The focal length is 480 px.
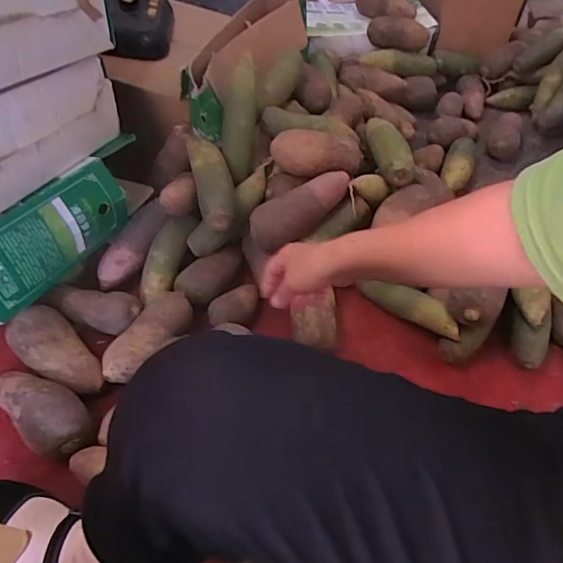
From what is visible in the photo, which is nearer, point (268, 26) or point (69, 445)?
point (69, 445)

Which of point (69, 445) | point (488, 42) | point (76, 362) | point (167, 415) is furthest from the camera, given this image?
point (488, 42)

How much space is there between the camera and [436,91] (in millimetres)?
1218

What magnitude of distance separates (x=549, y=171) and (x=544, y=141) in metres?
0.900

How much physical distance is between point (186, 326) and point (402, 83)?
0.806m

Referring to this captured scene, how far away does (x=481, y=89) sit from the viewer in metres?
1.181

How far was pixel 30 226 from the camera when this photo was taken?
0.679m

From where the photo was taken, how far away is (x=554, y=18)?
136.4 centimetres

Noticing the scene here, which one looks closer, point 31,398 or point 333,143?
point 31,398

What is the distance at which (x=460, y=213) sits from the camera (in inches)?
15.31

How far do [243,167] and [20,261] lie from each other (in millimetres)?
382

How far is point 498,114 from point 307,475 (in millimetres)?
1213

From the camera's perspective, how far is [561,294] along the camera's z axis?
32.9cm

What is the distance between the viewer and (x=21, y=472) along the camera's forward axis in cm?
63.8

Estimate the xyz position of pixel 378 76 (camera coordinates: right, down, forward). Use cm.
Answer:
(22.3, -47.0, 110.2)

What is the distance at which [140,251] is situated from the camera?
81.8 cm

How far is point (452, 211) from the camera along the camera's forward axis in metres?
0.394

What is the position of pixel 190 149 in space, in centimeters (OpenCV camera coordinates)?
(-15.3, -22.2, 80.7)

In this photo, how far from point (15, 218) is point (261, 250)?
0.363 meters

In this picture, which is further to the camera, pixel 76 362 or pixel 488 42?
pixel 488 42

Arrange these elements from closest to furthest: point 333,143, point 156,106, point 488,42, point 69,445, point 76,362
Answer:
point 69,445 → point 76,362 → point 333,143 → point 156,106 → point 488,42

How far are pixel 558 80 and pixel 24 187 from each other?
3.640 ft

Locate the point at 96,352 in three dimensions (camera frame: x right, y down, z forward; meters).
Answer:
(-0.298, 0.114, 0.774)
